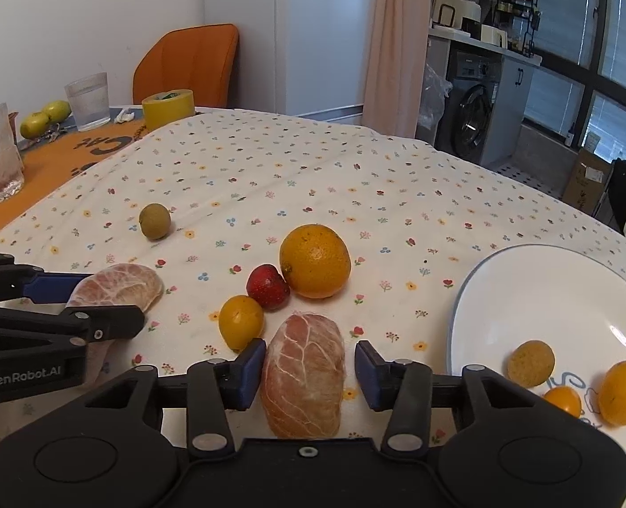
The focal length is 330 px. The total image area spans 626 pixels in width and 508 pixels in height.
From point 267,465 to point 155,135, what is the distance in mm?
404

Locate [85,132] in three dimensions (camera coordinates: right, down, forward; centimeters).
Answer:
(-41.4, -22.8, 47.5)

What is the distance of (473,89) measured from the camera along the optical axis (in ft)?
4.592

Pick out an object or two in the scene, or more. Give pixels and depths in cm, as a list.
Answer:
- white plate (544,285): 17.9 cm
- flowered tablecloth (299,174): 30.0 cm
- brown longan (155,221): 22.6 cm
- red fruit (268,286): 17.9 cm
- small yellow fruit (240,322): 16.1 cm

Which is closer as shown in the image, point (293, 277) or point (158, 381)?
point (158, 381)

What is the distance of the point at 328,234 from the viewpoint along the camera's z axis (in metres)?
0.188

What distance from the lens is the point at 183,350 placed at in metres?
0.165

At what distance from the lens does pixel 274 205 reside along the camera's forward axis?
27.3 centimetres

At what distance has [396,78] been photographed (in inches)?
39.43

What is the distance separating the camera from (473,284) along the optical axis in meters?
0.160

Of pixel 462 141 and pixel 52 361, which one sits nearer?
pixel 52 361

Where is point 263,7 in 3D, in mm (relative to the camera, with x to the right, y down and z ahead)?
(-138, -713, 758)

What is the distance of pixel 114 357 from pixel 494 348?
0.695 ft

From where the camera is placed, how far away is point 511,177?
81.74 inches

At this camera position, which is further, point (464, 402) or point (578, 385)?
point (578, 385)

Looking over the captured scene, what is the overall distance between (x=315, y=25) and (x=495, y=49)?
1196mm

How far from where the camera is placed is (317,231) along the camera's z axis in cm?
18.8

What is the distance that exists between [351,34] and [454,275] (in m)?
0.967
